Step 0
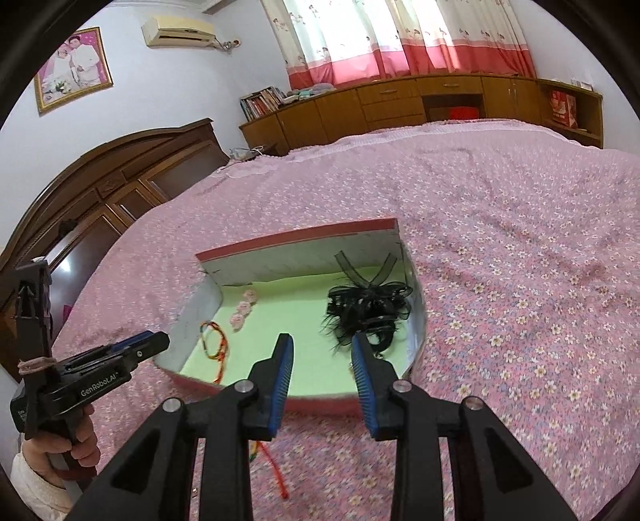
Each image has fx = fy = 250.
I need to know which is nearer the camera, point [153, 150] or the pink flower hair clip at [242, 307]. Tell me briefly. The pink flower hair clip at [242, 307].
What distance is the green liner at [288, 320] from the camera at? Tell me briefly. 28.0cm from the camera.
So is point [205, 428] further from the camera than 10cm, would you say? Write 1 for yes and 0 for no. 0
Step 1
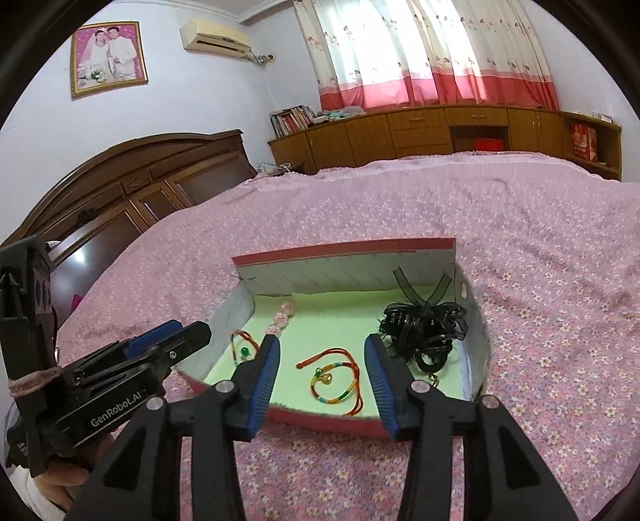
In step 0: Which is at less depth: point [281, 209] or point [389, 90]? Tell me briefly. It looks like point [281, 209] is nearer.
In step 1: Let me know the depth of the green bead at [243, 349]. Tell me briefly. Its depth is about 27.6cm.
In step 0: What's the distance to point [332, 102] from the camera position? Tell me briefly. I'd estimate 168.5cm.
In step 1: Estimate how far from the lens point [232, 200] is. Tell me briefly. Point [232, 200] sits about 96.2cm away.
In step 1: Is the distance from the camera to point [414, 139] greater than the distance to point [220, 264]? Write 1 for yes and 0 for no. 1
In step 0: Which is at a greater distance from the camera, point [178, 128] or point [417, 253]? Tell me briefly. That would be point [178, 128].
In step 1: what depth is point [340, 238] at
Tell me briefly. Depth: 42.1cm.
